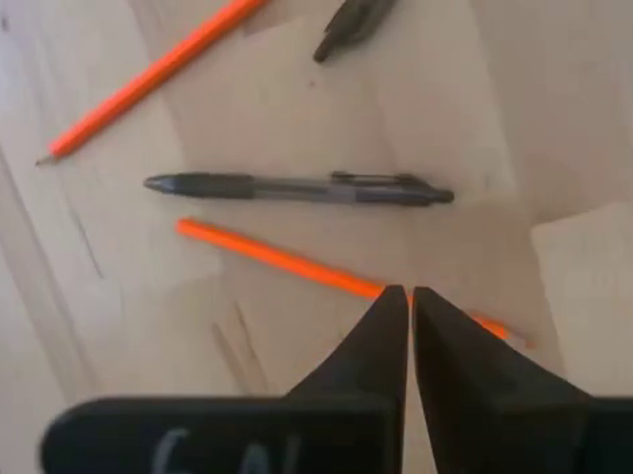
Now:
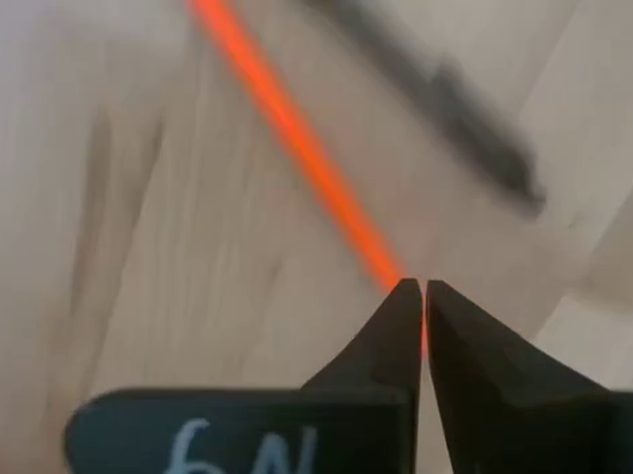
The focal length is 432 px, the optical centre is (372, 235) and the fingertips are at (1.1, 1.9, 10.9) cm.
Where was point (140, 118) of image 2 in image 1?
[225, 310]
